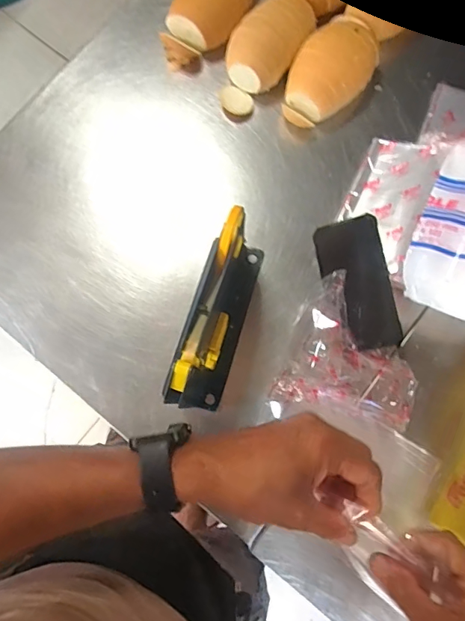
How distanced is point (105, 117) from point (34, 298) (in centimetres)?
27.3

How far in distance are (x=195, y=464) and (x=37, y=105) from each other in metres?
0.570

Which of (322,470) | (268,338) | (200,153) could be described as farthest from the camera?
(200,153)

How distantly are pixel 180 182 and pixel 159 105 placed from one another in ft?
0.404

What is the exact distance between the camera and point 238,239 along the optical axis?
0.486 meters

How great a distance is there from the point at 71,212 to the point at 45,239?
0.161 feet

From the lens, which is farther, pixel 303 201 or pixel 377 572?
pixel 303 201

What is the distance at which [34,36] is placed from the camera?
1.529 meters

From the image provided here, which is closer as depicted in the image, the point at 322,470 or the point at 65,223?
the point at 322,470

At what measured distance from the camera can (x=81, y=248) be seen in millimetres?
590

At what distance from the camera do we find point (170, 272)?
586mm

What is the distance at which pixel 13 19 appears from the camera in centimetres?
148.8

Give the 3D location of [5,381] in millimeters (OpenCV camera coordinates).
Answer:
(-660, 208, 1297)

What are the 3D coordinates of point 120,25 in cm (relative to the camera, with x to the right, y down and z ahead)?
(-16.5, -42.2, 66.0)

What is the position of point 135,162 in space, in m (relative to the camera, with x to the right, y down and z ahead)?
(-0.134, -0.205, 0.619)

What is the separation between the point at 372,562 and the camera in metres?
0.332

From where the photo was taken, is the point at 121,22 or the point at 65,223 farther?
the point at 121,22

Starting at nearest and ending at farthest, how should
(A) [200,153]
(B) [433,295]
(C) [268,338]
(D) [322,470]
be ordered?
(D) [322,470] < (B) [433,295] < (C) [268,338] < (A) [200,153]

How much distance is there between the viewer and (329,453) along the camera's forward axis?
304 millimetres

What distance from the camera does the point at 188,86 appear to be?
64.5 cm

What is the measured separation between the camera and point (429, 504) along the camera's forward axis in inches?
20.39

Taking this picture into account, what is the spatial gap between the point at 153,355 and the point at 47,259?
190mm

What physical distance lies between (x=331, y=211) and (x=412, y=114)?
0.618ft
